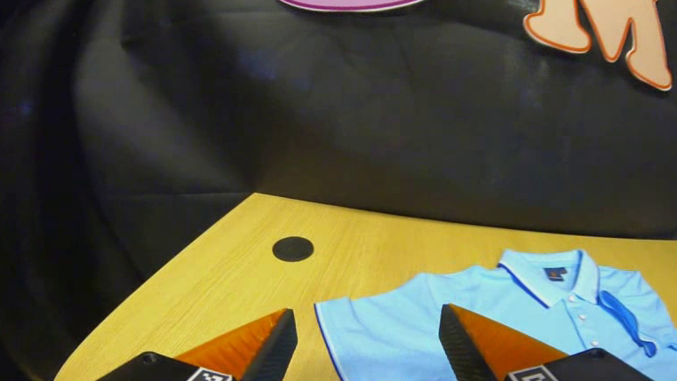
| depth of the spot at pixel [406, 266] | 33.0 centimeters. |
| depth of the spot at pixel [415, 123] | 36.0 centimeters. |
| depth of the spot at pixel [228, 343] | 10.1 centimeters. |
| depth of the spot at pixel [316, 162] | 42.7 centimeters. |
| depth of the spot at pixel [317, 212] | 45.2 centimeters. |
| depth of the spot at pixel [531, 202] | 36.6 centimeters. |
